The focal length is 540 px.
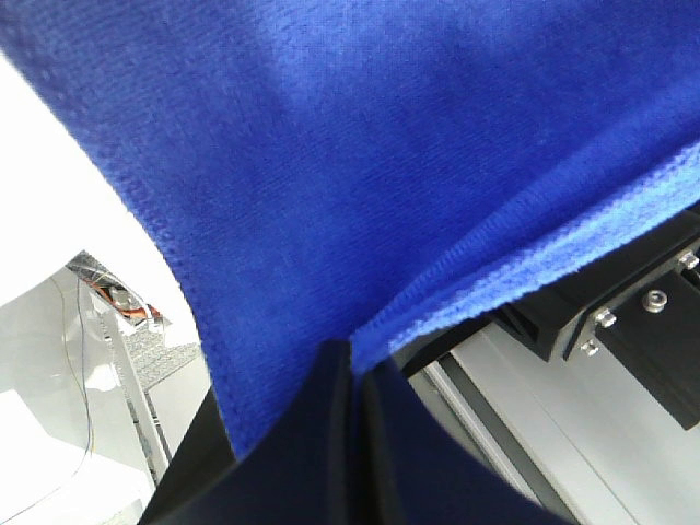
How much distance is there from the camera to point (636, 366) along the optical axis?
0.252 meters

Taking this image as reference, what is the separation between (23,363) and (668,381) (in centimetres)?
69.4

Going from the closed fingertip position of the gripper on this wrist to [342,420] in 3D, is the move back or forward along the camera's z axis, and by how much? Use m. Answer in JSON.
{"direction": "back", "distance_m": 0.035}

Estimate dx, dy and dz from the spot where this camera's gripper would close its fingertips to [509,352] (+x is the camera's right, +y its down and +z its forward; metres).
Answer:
(0.109, 0.045, 0.245)

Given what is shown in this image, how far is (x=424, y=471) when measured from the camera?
70 millimetres

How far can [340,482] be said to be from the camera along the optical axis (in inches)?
2.65

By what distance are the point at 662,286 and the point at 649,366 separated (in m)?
0.038

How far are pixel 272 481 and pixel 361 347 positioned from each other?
0.044 meters

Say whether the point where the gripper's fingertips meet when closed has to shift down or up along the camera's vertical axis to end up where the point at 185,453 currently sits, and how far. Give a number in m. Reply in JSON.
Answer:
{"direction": "down", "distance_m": 0.068}

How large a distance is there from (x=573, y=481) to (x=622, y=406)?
0.056 metres

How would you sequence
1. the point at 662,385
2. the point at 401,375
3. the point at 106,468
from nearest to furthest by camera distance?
the point at 401,375
the point at 662,385
the point at 106,468

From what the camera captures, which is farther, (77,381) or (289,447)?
(77,381)

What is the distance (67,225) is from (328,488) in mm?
79

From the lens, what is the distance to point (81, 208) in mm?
111

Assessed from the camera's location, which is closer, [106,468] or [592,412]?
[592,412]

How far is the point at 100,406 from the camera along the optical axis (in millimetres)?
780

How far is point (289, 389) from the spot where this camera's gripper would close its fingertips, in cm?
1.4

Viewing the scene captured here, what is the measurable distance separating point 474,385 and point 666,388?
0.149 m

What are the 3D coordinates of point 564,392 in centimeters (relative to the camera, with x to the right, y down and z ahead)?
(13.9, 9.8, 34.9)

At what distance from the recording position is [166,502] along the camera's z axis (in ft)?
0.786

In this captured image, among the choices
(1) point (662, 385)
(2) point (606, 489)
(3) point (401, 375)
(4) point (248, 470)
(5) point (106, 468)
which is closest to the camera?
(4) point (248, 470)

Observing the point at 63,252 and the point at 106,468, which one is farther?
the point at 106,468

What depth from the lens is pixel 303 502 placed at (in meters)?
0.063

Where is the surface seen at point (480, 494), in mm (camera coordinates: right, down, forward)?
(16, 30, 64)

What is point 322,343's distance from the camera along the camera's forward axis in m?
0.114

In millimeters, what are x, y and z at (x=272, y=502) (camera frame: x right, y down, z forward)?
(-9, 30, 63)

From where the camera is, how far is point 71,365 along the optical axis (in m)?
0.770
